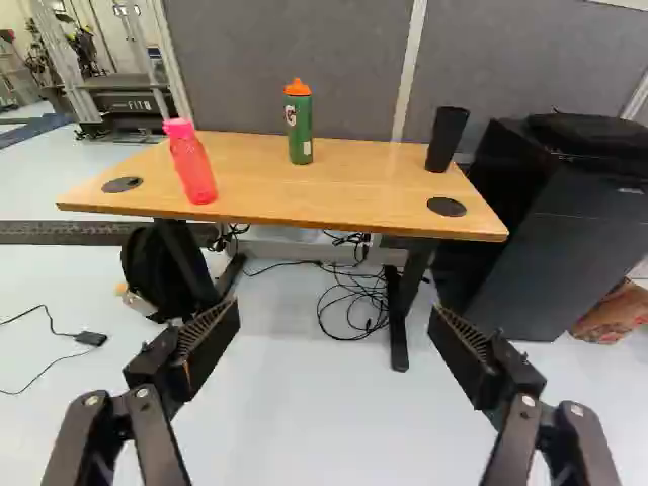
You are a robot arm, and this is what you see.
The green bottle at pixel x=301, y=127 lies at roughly 27.7 inches from the camera.
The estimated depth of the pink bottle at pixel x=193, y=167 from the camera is 21.0 inches.
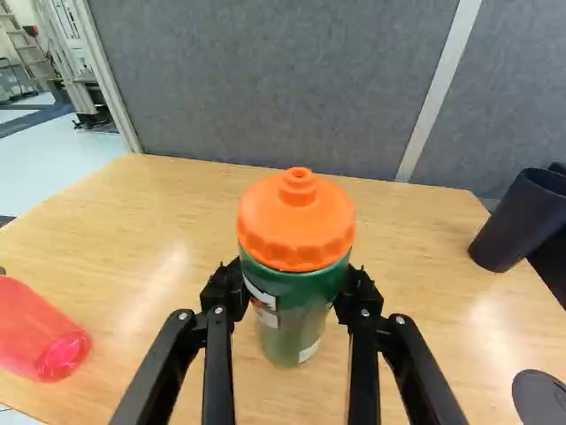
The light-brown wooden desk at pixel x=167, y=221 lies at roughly 17.9 inches from the camera.
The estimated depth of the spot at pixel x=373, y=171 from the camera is 25.0 inches.
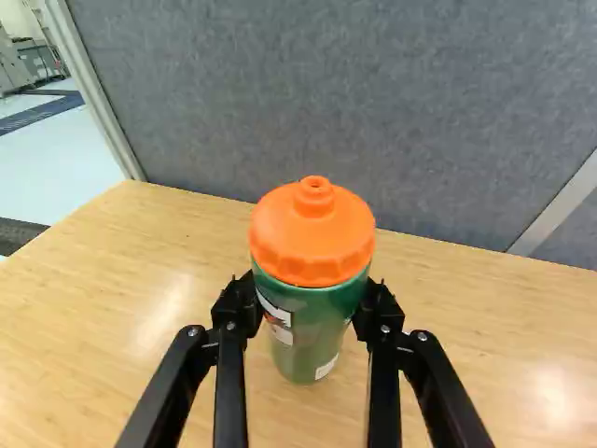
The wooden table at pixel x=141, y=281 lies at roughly 13.5 inches from the camera.
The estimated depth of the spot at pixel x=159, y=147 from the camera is 19.2 inches.
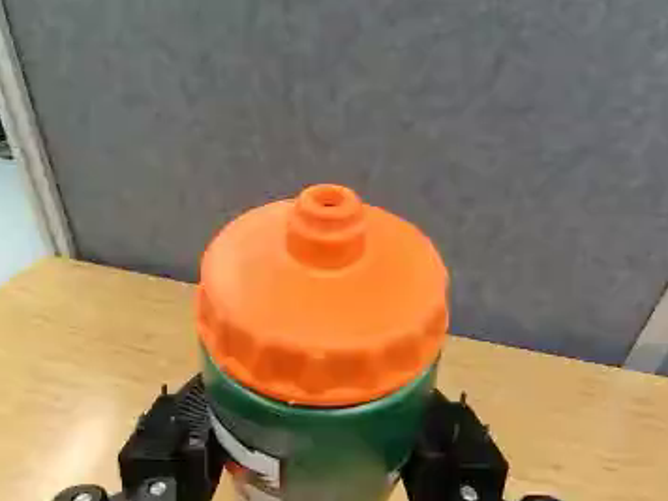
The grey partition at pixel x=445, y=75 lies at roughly 19.3 inches from the camera.
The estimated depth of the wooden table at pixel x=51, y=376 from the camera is 19.3 inches.
